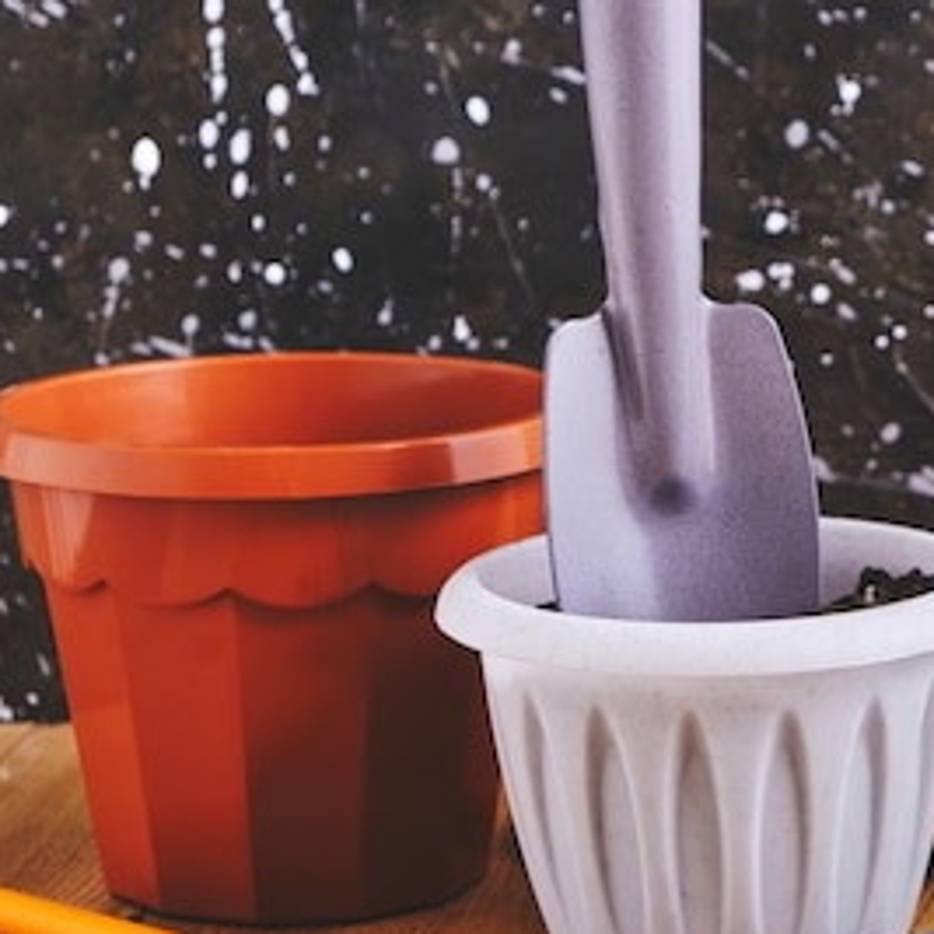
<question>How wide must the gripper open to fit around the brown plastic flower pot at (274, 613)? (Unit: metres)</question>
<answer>0.12 metres</answer>
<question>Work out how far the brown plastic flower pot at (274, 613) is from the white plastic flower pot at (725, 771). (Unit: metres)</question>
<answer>I get 0.12 metres.</answer>
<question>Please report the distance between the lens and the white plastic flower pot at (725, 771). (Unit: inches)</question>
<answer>Depth: 33 inches.</answer>
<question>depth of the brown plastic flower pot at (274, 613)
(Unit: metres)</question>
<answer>I'd estimate 0.90 metres.</answer>
